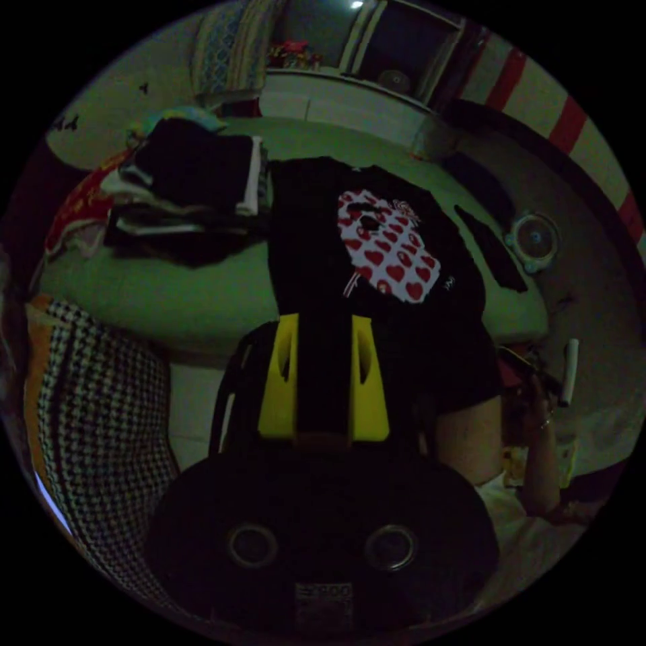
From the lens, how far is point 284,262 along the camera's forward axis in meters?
0.446

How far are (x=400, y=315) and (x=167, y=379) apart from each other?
1.148m

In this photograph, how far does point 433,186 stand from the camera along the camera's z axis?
89.4 cm

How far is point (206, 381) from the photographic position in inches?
34.97

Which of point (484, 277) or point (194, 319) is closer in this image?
point (194, 319)

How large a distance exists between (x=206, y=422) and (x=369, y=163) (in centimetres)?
168.5

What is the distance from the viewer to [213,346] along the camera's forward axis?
46.0cm

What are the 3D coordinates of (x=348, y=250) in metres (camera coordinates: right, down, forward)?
(0.058, -0.216, 0.494)

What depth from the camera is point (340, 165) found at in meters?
0.688

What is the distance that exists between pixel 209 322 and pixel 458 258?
33.07 inches

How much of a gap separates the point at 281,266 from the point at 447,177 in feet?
6.191

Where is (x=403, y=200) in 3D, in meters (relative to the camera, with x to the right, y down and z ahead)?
(0.330, -0.560, 0.676)

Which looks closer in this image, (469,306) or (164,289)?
(164,289)

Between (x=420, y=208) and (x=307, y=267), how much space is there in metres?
0.638

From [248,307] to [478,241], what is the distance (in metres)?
1.075

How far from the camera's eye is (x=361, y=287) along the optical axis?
466 millimetres

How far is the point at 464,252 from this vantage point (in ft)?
1.966

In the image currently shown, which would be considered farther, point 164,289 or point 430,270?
point 430,270

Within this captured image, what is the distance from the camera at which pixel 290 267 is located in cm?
44.5

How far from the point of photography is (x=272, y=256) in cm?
44.3

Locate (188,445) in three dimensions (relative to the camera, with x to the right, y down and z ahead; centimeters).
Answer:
(-75.9, 62.9, 73.6)
